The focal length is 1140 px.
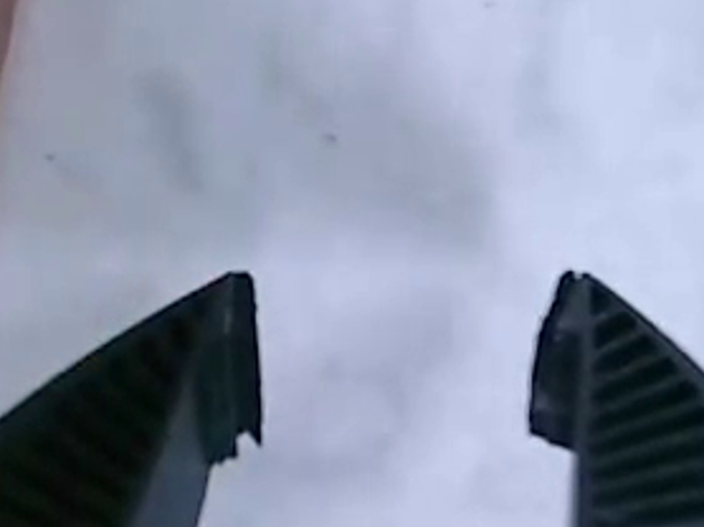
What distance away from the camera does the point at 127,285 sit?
13.1 centimetres

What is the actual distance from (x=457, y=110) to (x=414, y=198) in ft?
0.04

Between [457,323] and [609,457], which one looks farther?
[457,323]

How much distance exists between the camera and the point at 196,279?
131mm

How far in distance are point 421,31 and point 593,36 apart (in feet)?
0.06

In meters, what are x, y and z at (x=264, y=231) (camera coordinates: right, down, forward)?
(-0.010, -0.004, 0.130)

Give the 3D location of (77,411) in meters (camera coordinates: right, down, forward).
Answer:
(-0.025, 0.013, 0.104)

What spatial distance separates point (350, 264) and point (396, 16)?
0.095ft

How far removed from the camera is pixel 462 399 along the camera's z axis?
0.453ft

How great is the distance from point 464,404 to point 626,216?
2.9 centimetres

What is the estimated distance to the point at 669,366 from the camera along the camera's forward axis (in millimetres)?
107

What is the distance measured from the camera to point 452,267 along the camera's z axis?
13.3cm

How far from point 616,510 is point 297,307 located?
51 mm

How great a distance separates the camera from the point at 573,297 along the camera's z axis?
0.383 feet

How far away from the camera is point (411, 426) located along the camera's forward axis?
0.456ft

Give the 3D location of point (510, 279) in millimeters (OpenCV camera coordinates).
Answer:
(18, 2, 134)

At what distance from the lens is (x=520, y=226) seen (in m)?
0.13

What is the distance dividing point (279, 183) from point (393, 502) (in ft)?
0.14

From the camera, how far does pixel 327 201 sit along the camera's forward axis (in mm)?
129

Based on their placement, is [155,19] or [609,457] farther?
[155,19]

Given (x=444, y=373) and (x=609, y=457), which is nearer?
(x=609, y=457)
